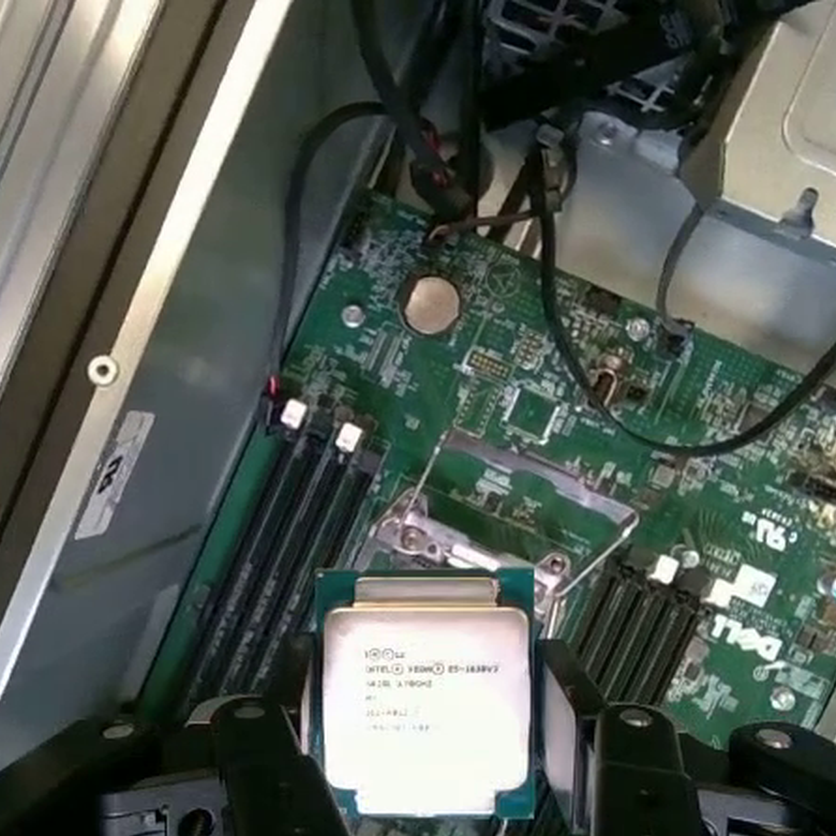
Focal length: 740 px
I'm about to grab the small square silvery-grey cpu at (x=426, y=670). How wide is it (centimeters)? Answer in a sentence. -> From the image, the width of the small square silvery-grey cpu at (x=426, y=670) is estimated at 3.9 cm.
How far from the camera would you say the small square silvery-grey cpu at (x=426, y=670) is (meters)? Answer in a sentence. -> From the lens, the small square silvery-grey cpu at (x=426, y=670) is about 0.139 m away.
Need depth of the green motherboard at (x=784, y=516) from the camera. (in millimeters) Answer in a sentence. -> Seen from the camera, the green motherboard at (x=784, y=516) lies at a depth of 259 mm.
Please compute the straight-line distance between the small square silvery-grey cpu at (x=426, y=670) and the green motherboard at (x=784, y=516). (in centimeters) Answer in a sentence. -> The straight-line distance between the small square silvery-grey cpu at (x=426, y=670) and the green motherboard at (x=784, y=516) is 18.3 cm.
